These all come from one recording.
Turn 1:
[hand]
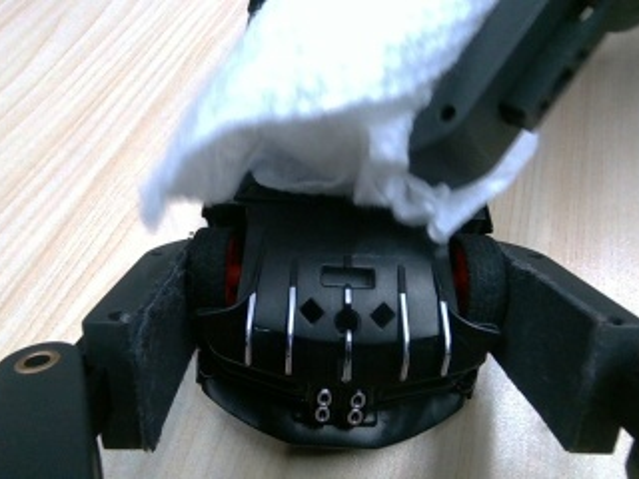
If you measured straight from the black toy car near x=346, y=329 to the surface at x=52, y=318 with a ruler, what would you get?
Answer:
About 0.102 m.
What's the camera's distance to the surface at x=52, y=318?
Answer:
About 0.129 m.
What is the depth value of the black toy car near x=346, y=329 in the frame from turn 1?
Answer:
About 0.077 m.
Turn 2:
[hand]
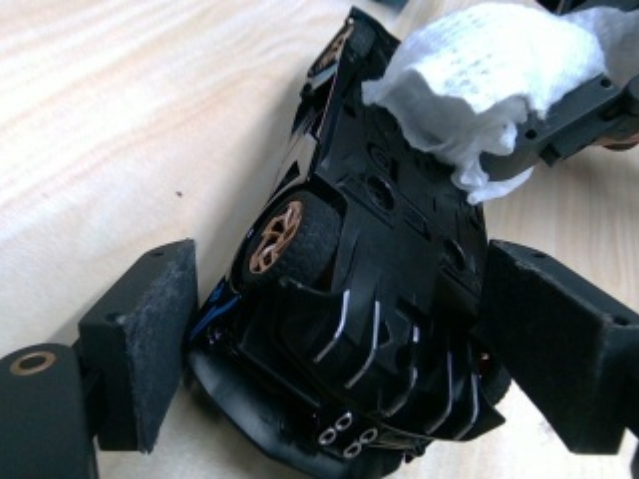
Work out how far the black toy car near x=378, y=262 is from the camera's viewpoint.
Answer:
About 0.083 m.
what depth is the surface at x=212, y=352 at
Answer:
About 0.081 m.
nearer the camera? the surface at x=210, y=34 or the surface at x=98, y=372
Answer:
The surface at x=98, y=372.
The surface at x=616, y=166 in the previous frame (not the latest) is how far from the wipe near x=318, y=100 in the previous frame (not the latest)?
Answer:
About 0.129 m.
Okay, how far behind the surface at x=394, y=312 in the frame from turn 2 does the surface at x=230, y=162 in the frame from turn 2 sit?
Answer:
About 0.061 m.
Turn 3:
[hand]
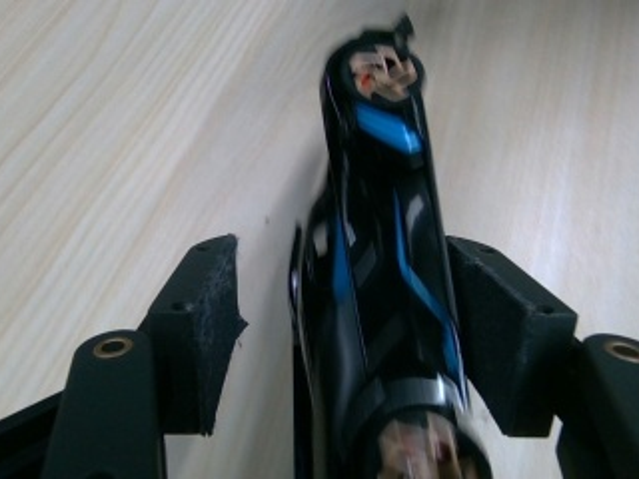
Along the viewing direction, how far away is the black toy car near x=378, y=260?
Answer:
About 0.082 m.
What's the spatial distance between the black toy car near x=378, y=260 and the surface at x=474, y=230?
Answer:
About 0.095 m.
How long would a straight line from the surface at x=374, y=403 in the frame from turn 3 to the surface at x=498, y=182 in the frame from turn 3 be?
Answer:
About 0.129 m.
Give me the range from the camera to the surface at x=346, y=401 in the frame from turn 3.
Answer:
About 0.073 m.
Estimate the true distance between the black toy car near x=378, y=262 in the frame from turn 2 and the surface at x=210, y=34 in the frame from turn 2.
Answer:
About 0.135 m.
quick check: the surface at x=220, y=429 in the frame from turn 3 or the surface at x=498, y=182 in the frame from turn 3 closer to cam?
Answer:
The surface at x=220, y=429 in the frame from turn 3.
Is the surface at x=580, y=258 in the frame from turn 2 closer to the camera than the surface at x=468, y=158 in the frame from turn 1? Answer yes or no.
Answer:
No.
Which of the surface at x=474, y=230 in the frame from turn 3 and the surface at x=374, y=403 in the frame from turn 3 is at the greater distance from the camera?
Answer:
The surface at x=474, y=230 in the frame from turn 3.
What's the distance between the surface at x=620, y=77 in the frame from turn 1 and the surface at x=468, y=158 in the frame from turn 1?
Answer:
About 0.139 m.
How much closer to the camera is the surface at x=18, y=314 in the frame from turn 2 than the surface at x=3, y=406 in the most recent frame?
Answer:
0.052 m.
